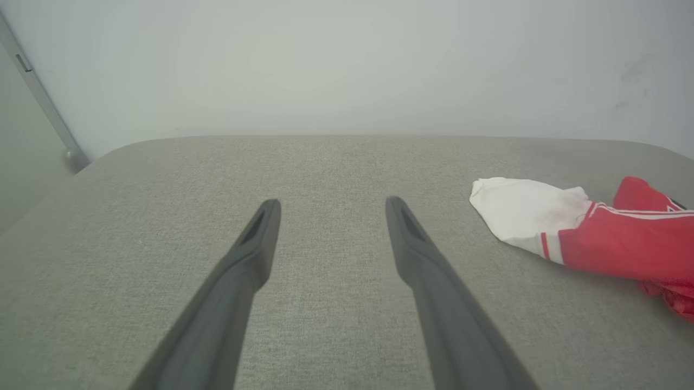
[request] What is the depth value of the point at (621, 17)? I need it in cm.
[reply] Approx. 53.7 cm.
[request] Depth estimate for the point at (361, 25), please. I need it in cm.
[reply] Approx. 53.6 cm.
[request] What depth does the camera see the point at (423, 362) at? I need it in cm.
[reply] Approx. 18.5 cm.
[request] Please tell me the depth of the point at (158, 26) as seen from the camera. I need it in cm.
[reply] Approx. 52.0 cm.
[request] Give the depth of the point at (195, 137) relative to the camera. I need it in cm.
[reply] Approx. 47.6 cm.
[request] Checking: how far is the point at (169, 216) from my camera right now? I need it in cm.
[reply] Approx. 28.9 cm.
